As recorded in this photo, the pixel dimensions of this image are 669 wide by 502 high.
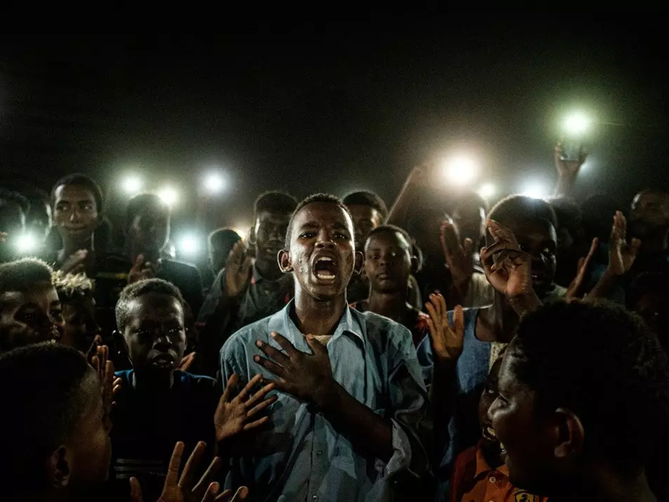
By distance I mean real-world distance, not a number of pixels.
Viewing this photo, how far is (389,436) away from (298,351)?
1.80 feet

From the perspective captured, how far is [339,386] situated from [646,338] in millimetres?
1309

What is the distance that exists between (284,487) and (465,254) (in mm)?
3006

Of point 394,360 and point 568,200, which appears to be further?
point 568,200

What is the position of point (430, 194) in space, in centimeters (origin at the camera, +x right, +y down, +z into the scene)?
(109, -64, 699)

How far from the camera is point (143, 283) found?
12.1ft

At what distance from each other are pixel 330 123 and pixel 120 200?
8725mm

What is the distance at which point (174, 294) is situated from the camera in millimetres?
3696

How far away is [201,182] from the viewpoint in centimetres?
2570

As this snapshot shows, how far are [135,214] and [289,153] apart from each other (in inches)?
825

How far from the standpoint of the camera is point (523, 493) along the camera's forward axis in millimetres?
2845

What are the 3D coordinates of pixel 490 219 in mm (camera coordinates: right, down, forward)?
(1018, -203, 4048)

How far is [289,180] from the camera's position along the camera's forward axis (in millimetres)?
26731

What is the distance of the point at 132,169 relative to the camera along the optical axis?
953 inches

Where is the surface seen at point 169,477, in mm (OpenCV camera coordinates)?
(-614, 843, 2264)

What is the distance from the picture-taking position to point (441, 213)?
6.05 meters

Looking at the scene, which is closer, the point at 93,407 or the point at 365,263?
the point at 93,407

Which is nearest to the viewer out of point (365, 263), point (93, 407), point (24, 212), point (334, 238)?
point (93, 407)

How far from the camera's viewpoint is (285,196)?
5512 millimetres

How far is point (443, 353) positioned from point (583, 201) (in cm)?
524

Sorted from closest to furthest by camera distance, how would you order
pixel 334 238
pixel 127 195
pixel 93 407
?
pixel 93 407, pixel 334 238, pixel 127 195

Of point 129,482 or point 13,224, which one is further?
point 13,224

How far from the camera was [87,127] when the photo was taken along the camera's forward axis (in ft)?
72.0
